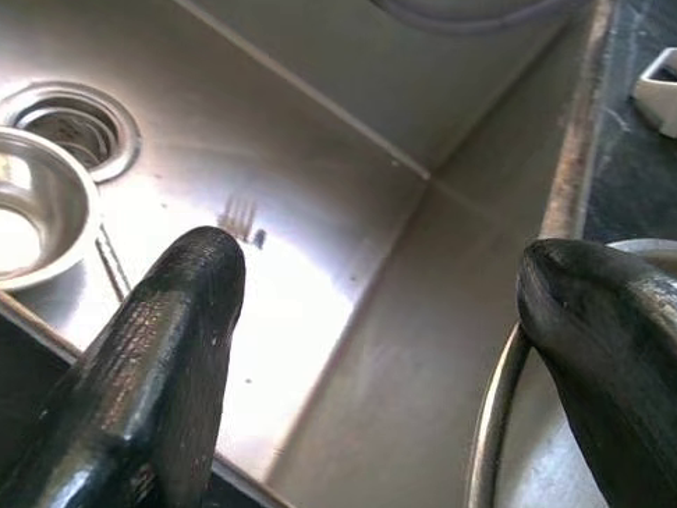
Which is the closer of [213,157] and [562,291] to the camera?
[562,291]

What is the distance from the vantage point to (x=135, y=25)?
49.8 centimetres

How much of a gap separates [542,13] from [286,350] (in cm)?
30.5

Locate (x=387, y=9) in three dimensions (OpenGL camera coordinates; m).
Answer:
(0.042, 0.207, -0.459)

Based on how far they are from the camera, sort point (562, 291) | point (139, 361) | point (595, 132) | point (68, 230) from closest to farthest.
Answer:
1. point (139, 361)
2. point (562, 291)
3. point (595, 132)
4. point (68, 230)

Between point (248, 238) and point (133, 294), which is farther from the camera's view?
point (248, 238)

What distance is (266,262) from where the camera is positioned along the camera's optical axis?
419mm

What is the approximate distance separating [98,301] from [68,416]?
13.17 inches

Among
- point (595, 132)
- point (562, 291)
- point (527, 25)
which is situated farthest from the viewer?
point (527, 25)

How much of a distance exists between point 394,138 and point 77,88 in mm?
291

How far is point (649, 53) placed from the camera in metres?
0.307

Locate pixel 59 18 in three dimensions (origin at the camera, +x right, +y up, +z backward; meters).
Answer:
(-0.249, 0.210, -0.464)

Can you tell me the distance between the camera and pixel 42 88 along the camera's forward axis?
0.422 m

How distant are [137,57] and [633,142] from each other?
1.344 feet

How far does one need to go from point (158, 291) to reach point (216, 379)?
16 millimetres

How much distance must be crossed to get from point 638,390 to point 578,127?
0.661 ft

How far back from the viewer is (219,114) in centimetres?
48.3

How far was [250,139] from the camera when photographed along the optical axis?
482 millimetres

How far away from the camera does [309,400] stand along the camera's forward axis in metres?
0.375

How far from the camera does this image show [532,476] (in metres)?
0.120

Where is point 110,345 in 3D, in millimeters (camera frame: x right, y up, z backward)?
(-26, -10, -62)

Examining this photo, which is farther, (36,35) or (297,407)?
(36,35)

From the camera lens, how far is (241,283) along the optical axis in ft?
0.311
